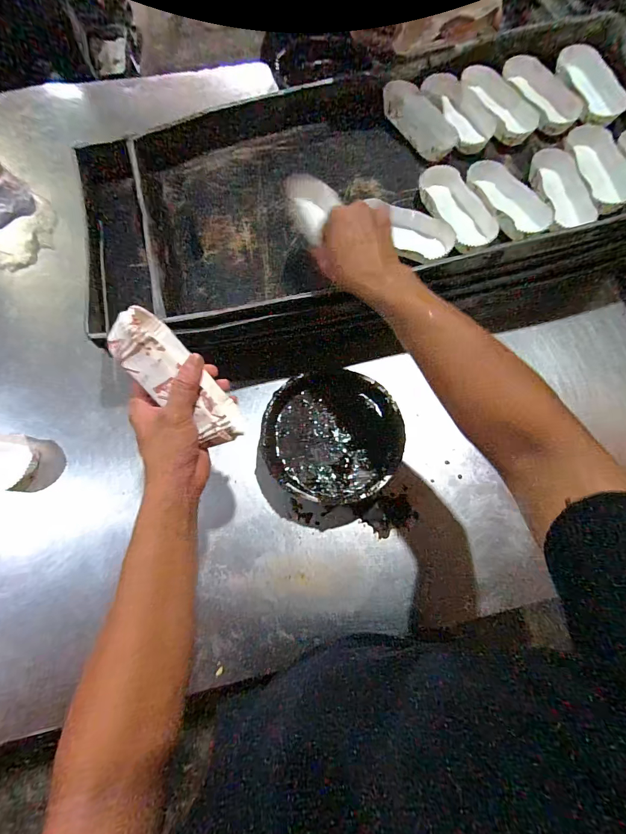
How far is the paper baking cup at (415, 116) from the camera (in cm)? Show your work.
Edge pixels: (386, 84), (448, 155)
True span ≈ 15.3 cm
Span in pixels = sqrt((448 - 386)^2 + (155 - 84)^2) = 94 px
Focal length ≈ 370 px
Depth = focal length * true span / span in pixels = 370 * 15.3 / 94 = 60.2 cm
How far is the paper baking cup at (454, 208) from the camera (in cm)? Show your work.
Edge pixels: (426, 169), (486, 245)
True span ≈ 14.4 cm
Span in pixels = sqrt((486 - 426)^2 + (245 - 169)^2) = 97 px
Depth = focal length * true span / span in pixels = 370 * 14.4 / 97 = 54.9 cm
